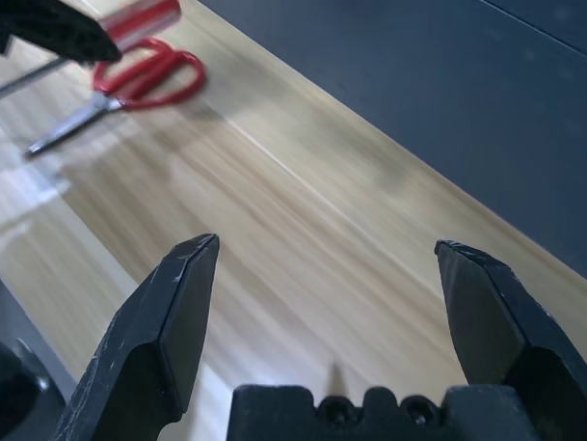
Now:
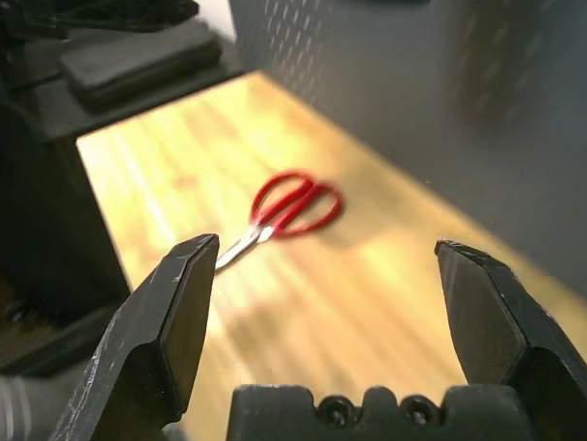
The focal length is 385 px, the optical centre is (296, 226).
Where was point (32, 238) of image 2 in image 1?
out of view
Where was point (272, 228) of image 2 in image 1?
[122, 98]
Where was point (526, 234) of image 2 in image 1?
[385, 103]
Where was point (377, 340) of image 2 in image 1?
[249, 202]
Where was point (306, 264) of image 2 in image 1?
[167, 135]
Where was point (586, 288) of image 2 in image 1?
[431, 148]
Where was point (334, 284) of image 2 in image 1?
[201, 153]
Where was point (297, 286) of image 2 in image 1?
[157, 156]
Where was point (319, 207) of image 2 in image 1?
[178, 79]
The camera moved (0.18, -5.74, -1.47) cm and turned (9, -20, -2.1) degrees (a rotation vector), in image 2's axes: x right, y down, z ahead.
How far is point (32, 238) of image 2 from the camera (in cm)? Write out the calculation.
In image 1: out of view, so can't triangulate
Depth by eye ≈ 82.2 cm
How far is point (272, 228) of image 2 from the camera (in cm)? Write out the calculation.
In image 1: (122, 98)
Lens distortion: small
Without the rotation = (122, 98) rotated by (-9, 20, 2.1) degrees = (274, 167)
Disparity in y = 167 − 228 = -61 px
Pixels from centre = 167 − 226 = -59 px
Depth = (focal length × move down − pixels from centre × move ahead) ÷ disparity = (385 × (-5.74) − (-59) × (-1.47)) ÷ (-61) = (-2209.9 − 86.73) ÷ (-61) = -2296.63 ÷ (-61) = 37.6 cm
